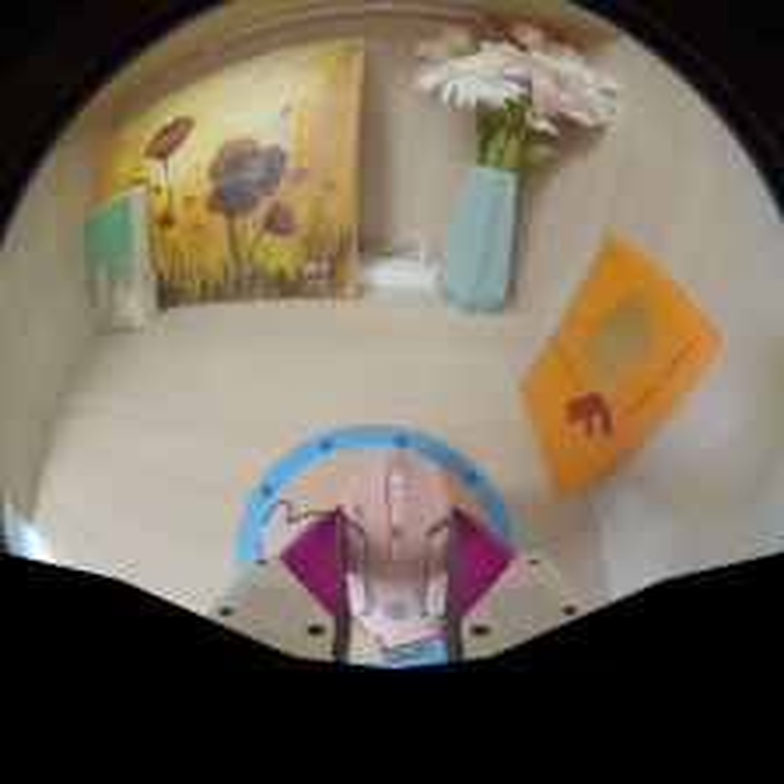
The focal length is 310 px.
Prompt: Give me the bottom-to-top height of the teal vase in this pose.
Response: about 19.1 cm

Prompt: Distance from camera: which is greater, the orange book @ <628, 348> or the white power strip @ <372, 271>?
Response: the white power strip

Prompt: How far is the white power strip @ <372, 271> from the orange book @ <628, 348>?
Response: about 34.8 cm

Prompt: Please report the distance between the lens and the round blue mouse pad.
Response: about 23.5 cm

